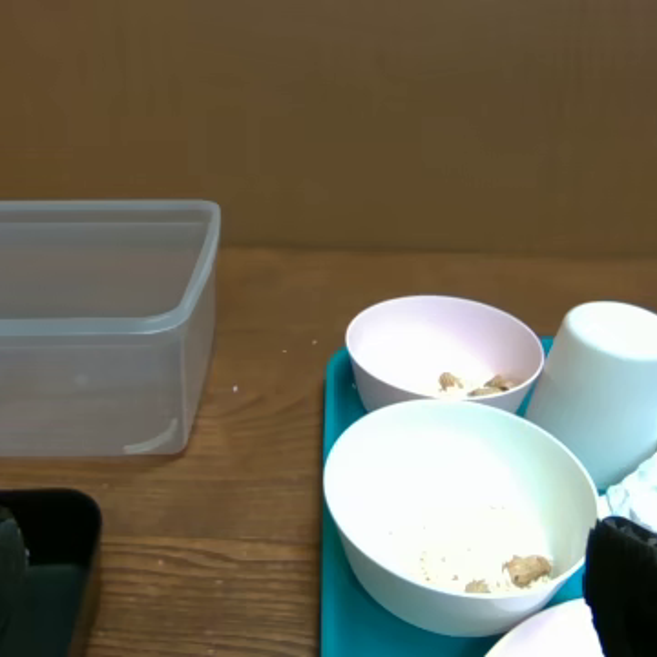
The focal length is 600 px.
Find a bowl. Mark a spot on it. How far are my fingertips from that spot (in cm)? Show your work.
Where the fingertips would meet: pixel (301, 539), depth ≈ 9.5 cm
Bowl: pixel (437, 457), depth ≈ 30.4 cm
Forward = object depth − fingertip depth = 30.4 − 9.5 = 20.9 cm
Right of the fingertips ≈ 6.7 cm
Down from the fingertips ≈ 3.1 cm
Straight-line distance = √(forward² + right² + down²) = √(20.9² + 6.7² + 3.1²) = 22.2 cm
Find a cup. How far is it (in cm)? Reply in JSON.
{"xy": [603, 398], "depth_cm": 30.3}
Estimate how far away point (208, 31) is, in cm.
52.0
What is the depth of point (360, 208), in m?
0.60
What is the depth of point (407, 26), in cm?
50.9
